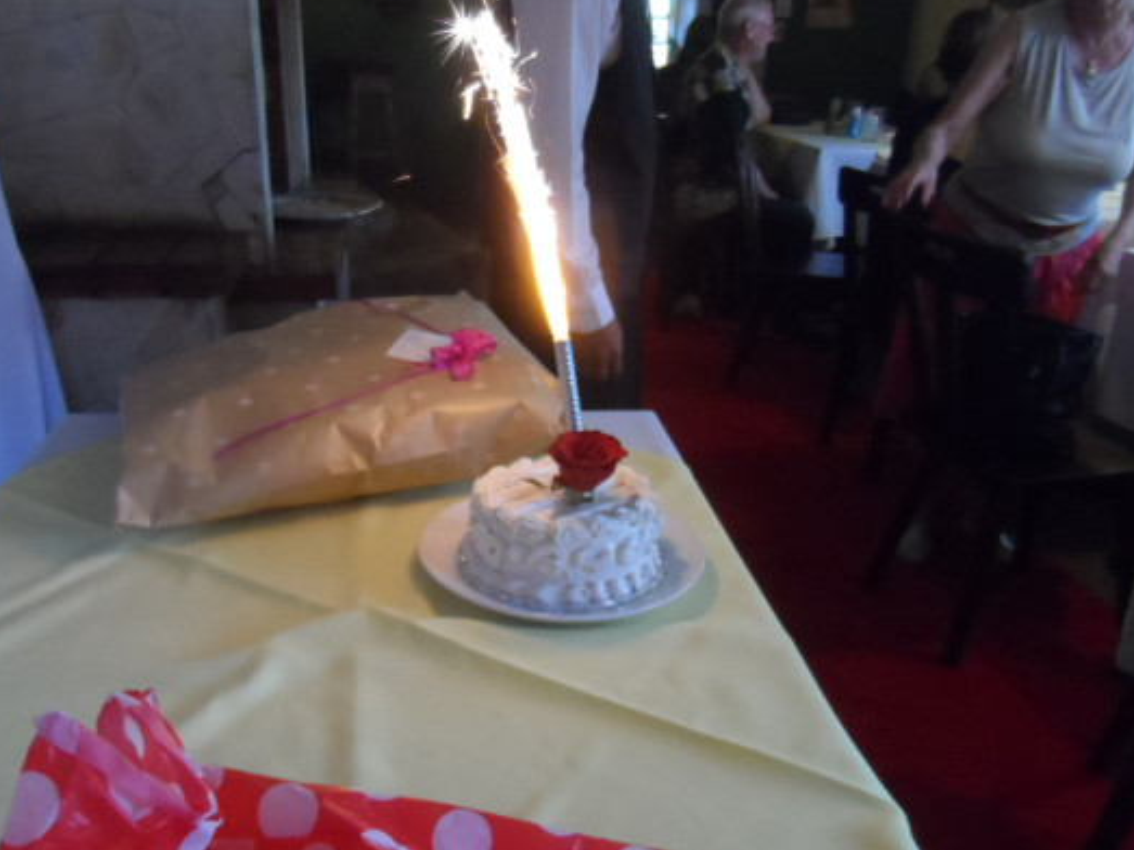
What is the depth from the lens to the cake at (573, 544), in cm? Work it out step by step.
Edge pixels: (457, 553), (661, 552)
Actual size parallel to the image plane ~ 20.2 cm
Apparent size = sqrt((661 - 457)**2 + (553 - 552)**2) = 204 px
Focal length ~ 960 px
Distance from the camera = focal length * actual size / apparent size = 960 * 20.2 / 204 = 95.1 cm
